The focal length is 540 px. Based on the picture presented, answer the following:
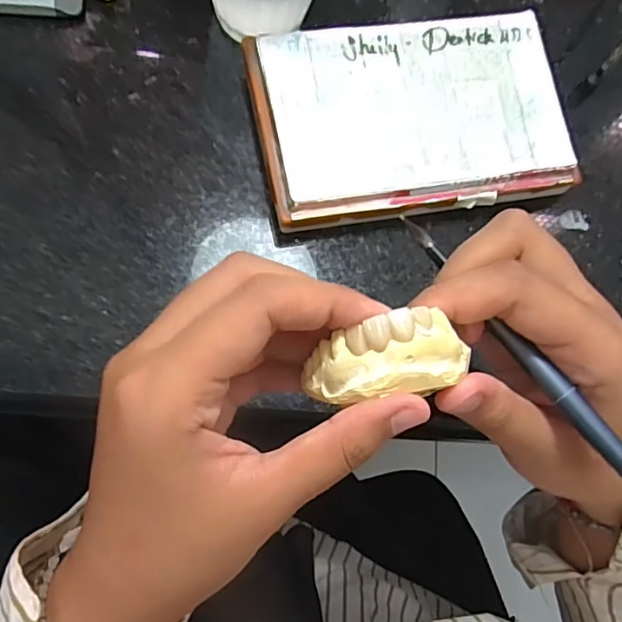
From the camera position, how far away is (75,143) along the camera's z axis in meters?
0.268

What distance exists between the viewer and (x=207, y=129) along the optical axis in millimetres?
281

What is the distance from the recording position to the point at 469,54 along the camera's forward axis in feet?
0.955

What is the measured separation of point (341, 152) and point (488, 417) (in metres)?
0.147

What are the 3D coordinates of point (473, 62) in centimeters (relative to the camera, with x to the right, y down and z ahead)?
(7.9, -11.8, 29.0)

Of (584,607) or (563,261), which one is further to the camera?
(584,607)

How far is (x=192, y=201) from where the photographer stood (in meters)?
0.269

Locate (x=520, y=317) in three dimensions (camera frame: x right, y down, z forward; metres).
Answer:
(0.066, 0.003, 0.173)

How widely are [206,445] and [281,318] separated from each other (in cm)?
4.1

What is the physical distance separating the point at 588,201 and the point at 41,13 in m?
0.289

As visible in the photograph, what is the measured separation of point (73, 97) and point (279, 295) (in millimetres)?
190

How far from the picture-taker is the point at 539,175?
11.08 inches

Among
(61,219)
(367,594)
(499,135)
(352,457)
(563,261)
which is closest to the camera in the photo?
(352,457)

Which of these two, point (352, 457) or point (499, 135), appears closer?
point (352, 457)

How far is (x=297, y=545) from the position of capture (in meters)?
0.364

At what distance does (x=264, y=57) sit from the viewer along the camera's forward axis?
0.273 meters

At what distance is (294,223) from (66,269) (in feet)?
0.348

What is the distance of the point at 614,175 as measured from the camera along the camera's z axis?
30.8cm

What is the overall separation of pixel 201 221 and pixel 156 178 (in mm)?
30

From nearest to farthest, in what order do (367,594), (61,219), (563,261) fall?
(563,261), (61,219), (367,594)

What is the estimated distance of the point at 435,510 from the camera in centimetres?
53.6

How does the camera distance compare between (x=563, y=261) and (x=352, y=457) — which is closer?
(x=352, y=457)

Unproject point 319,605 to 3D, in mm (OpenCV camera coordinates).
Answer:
(5, 194, 330)
